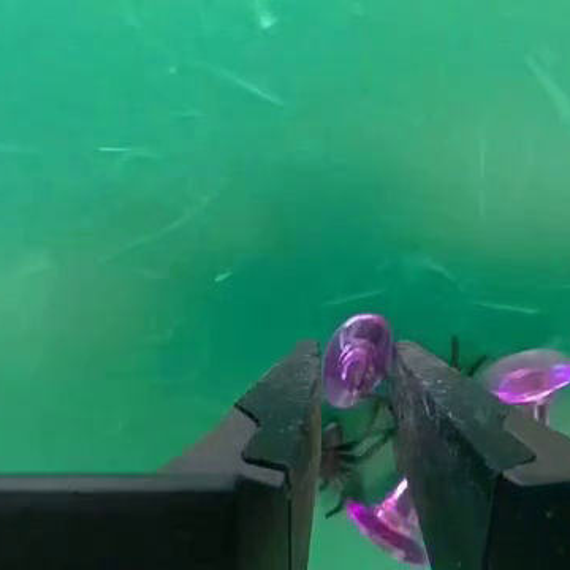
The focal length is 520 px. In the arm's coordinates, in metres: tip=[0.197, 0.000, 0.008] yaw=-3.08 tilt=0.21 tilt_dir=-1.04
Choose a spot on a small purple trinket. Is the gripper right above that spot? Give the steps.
Small purple trinket: at (355, 357)
Spot straight below the gripper: (369, 348)
Offset right in the image: about -0.003 m
Offset up in the image: about -0.002 m
Image right, in the arm's axes = (cos(yaw), sin(yaw)) = (cos(-3.08), sin(-3.08)) = (-0.998, -0.062)
Image up, in the arm's axes = (-sin(yaw), cos(yaw)) = (0.062, -0.998)
Move = offset right * image right + offset up * image up = -0.003 * (-0.998, -0.062) + (-0.002) * (0.062, -0.998) = (0.003, 0.002) m
Goal = tip + move = (0.197, 0.000) + (0.003, 0.002) = (0.200, 0.002) m
Length of the move = sqrt(0.003^2 + 0.002^2) = 0.004 m
Lined up (within 0.02 m)? 0.004 < 0.02, so yes
